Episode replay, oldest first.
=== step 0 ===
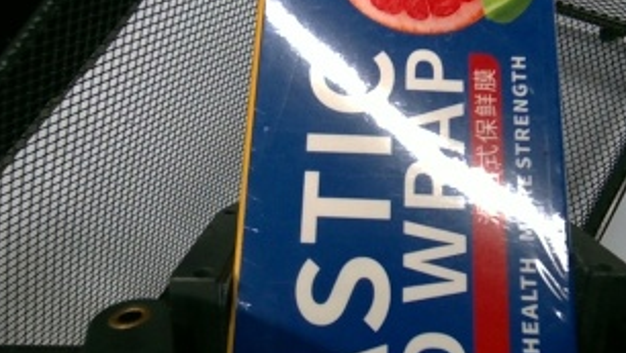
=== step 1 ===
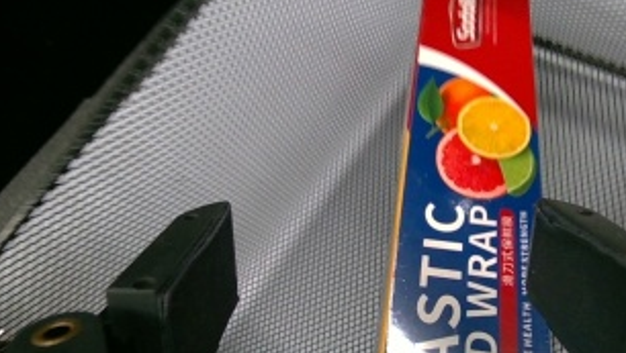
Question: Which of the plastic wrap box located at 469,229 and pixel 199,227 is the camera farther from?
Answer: plastic wrap box located at 469,229

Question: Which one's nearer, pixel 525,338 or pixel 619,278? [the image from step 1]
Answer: pixel 619,278

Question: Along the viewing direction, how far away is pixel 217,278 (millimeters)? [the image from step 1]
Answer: 84

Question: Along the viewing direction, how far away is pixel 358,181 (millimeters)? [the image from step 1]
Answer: 282

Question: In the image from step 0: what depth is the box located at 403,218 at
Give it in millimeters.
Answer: 68

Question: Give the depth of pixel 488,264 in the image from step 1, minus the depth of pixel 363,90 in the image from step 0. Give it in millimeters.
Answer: 72

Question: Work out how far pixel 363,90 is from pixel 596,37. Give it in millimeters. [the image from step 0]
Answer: 238

